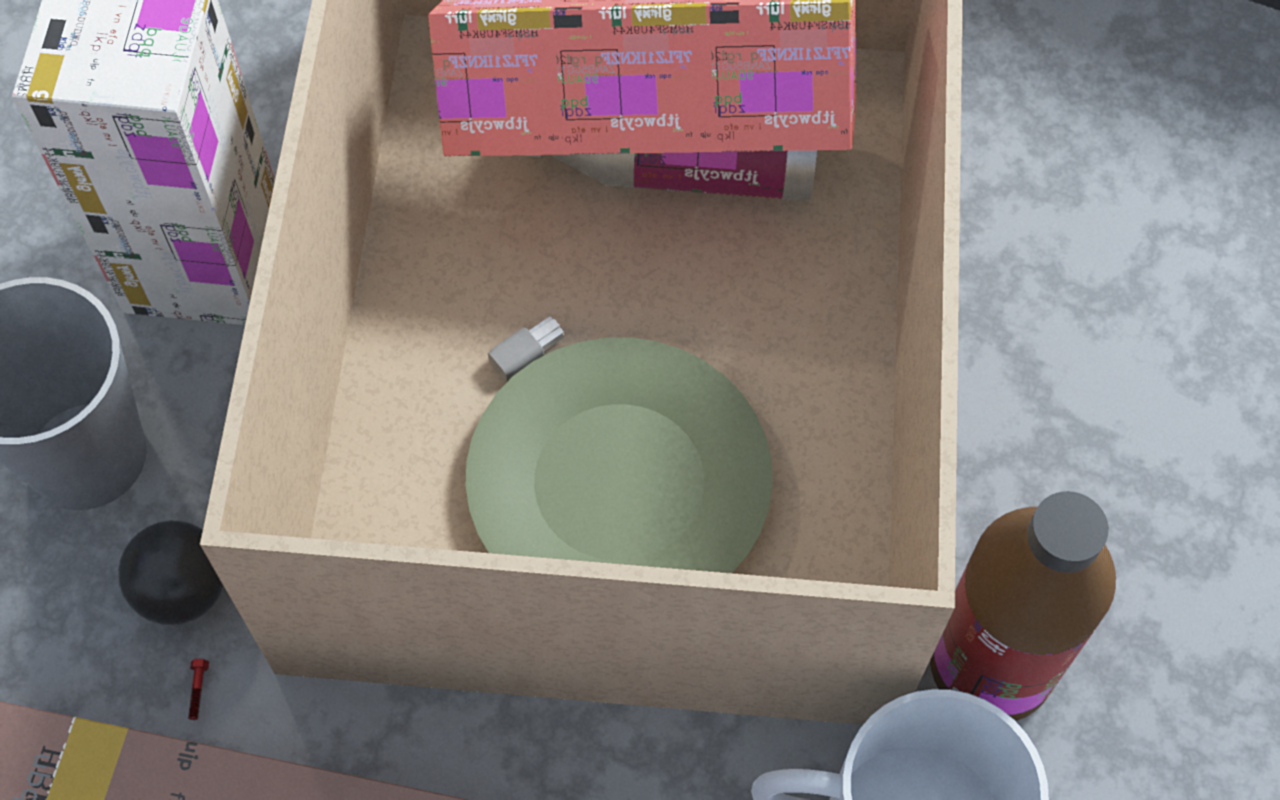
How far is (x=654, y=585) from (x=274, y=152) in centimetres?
41.2

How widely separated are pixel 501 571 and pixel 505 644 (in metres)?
0.092

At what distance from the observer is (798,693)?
0.839 m

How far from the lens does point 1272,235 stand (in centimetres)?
99.5

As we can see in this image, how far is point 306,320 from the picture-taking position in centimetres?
86.2

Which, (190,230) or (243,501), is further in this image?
(190,230)

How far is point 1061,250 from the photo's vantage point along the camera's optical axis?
0.990 m

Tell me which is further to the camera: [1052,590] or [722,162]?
[722,162]

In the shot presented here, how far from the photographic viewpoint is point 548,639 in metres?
0.800

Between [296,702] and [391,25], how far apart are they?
0.380m

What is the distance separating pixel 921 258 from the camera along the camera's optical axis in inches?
34.48

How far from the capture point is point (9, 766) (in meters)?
0.810

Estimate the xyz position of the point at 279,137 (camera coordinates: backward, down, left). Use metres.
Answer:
(-1.020, -0.146, 0.200)

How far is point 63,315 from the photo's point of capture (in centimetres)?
87.6

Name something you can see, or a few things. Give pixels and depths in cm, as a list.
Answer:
- plate (620, 460): 92.7 cm
- ball (168, 574): 85.5 cm

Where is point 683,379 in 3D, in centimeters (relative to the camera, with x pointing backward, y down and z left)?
(-93.8, -1.0, -2.2)

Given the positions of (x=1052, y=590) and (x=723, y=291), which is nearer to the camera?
(x=1052, y=590)

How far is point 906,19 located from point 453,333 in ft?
1.008
